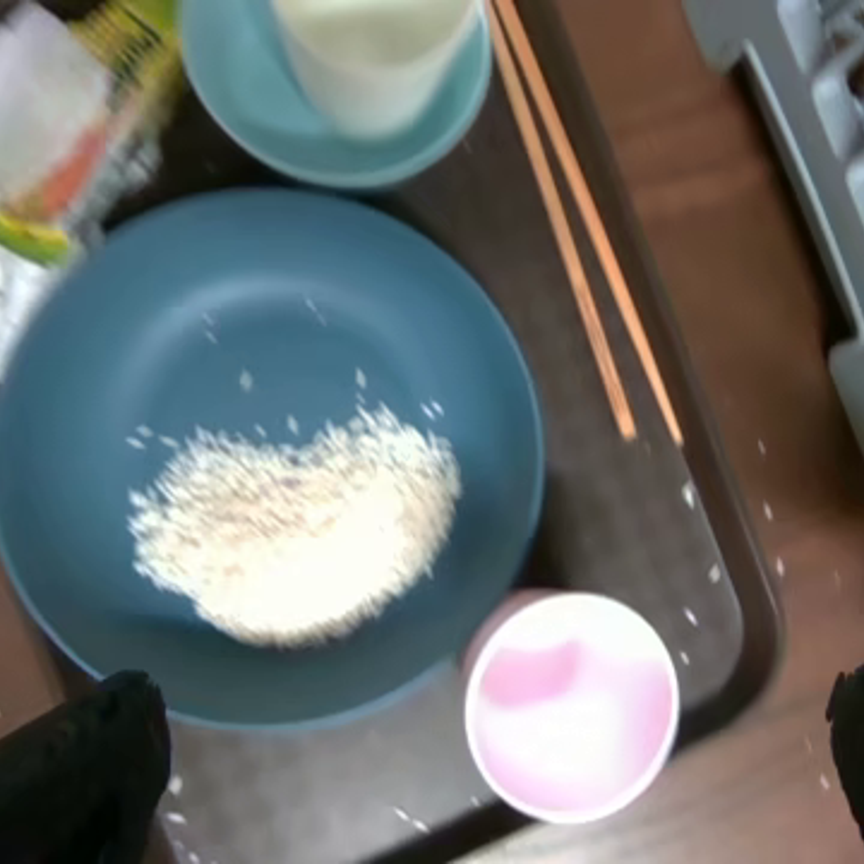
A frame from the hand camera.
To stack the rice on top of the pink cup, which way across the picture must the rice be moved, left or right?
right
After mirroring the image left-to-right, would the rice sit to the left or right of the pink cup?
right
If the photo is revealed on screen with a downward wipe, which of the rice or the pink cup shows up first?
the rice
